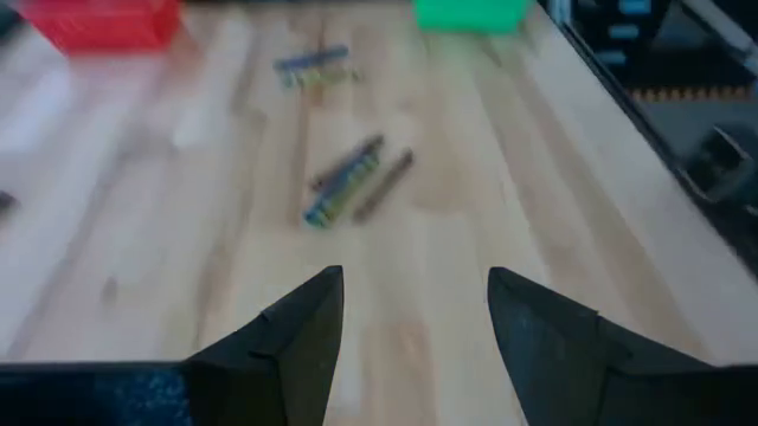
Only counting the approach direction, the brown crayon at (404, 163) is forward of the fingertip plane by 238mm.
